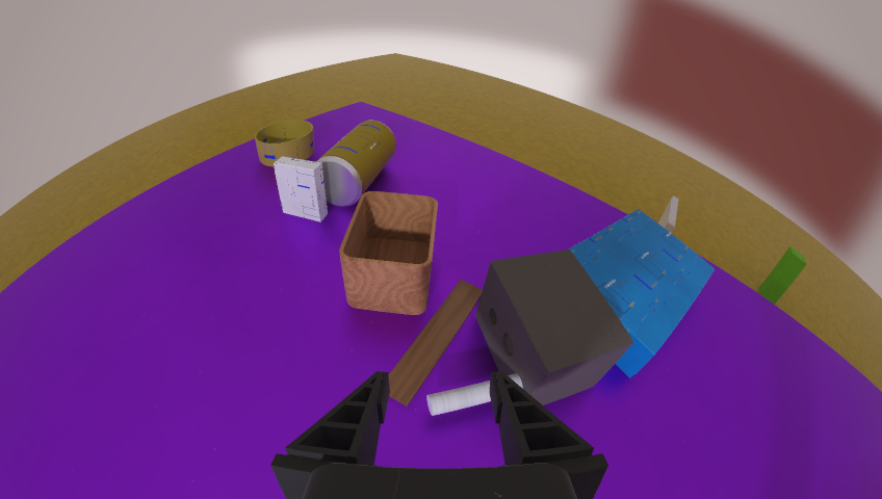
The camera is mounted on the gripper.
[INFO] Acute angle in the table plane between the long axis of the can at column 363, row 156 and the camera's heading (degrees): 8
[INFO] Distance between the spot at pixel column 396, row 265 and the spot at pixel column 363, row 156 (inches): 7
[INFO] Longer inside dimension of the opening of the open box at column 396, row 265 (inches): 3
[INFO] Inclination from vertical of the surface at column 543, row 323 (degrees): 90
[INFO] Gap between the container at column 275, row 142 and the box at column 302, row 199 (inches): 4
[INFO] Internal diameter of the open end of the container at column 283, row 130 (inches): 3
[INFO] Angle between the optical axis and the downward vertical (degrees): 48
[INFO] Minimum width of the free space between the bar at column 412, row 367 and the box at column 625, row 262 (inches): 2
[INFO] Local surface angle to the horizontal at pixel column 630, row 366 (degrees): 90
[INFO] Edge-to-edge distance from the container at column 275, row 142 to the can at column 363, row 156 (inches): 3
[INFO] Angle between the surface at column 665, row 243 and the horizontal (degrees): 0
